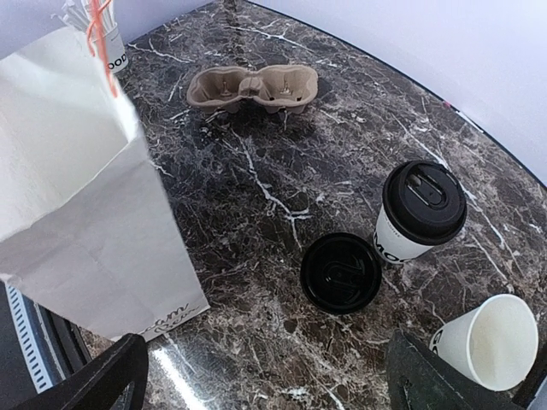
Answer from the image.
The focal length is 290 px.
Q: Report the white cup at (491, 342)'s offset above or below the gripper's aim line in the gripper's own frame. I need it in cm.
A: 14.8 cm down.
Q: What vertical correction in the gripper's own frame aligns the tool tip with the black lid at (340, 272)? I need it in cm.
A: 11.6 cm down.
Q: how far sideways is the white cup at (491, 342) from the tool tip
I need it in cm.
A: 24.8 cm to the right.
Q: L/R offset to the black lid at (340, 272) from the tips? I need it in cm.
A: 8.3 cm to the right.
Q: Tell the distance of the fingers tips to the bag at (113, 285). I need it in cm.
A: 13.4 cm.
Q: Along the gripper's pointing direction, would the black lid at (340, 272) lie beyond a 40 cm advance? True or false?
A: False.
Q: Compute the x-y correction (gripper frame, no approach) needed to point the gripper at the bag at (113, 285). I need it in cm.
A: 10.5 cm to the left, 3.8 cm down.
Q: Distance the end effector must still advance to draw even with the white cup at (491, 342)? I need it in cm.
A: 8.4 cm.
